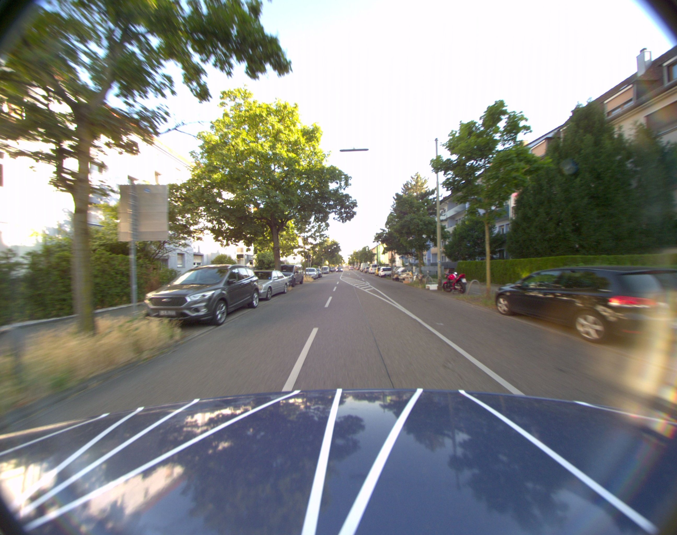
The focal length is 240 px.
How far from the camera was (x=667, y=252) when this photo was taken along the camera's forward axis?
12435 millimetres

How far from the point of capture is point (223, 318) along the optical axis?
6.76 meters

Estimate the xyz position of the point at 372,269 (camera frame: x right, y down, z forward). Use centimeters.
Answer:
(642, -9, 4727)

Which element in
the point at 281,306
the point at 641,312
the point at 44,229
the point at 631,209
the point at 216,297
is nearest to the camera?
the point at 641,312

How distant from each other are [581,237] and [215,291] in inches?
671

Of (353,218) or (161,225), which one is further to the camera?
(353,218)

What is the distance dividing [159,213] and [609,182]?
59.9ft

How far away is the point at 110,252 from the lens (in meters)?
13.4

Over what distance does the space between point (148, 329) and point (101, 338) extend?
2.25 feet

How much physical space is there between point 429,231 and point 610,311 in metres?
12.6

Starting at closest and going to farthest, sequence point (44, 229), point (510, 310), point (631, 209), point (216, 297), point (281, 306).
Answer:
1. point (216, 297)
2. point (510, 310)
3. point (281, 306)
4. point (631, 209)
5. point (44, 229)

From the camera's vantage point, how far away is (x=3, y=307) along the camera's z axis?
644 centimetres

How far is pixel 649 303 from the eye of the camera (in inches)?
157

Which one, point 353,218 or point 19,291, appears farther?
point 353,218

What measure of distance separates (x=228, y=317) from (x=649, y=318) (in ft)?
32.4

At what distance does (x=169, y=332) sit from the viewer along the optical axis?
5.16m

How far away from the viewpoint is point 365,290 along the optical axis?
50.3 feet

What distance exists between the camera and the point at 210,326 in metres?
6.24

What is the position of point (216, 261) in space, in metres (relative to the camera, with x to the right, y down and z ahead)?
(-13.56, -0.95, 26.24)

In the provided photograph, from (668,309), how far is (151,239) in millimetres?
9562

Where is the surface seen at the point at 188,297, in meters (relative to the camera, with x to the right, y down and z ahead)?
(-3.81, 0.68, 5.99)

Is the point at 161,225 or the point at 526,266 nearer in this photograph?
the point at 161,225

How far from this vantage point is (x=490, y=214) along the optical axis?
9669 millimetres
